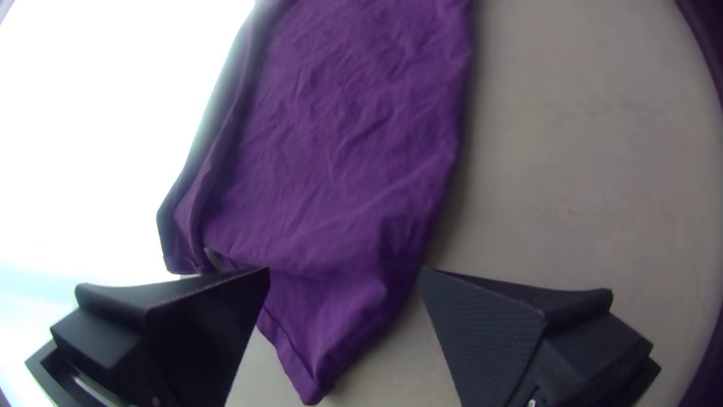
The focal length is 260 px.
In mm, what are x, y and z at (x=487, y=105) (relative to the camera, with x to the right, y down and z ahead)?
(88, -63, 132)

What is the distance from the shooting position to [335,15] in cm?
24.0

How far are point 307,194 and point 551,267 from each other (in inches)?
7.02

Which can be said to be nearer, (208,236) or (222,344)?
(222,344)

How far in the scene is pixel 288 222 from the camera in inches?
8.34

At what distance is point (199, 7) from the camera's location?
444 millimetres

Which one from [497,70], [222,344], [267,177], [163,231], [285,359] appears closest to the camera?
[222,344]

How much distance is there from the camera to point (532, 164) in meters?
0.112

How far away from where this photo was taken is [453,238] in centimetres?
13.5

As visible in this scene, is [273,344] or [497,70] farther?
[273,344]

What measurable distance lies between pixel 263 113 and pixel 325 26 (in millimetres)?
127

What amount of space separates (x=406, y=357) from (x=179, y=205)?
31.2 cm

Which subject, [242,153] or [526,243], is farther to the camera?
[242,153]

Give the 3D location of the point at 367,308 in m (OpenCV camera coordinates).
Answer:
(0.014, 0.060, 0.147)

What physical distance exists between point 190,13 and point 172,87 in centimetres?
22.3

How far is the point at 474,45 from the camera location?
0.459 feet

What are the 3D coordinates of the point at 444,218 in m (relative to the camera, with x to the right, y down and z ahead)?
(0.058, 0.006, 0.140)

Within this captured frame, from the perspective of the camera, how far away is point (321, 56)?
0.237 m

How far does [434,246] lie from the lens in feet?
0.463

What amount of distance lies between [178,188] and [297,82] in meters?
0.208

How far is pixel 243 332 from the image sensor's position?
0.083 m

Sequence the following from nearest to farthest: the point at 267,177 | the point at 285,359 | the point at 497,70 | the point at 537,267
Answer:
1. the point at 537,267
2. the point at 497,70
3. the point at 285,359
4. the point at 267,177
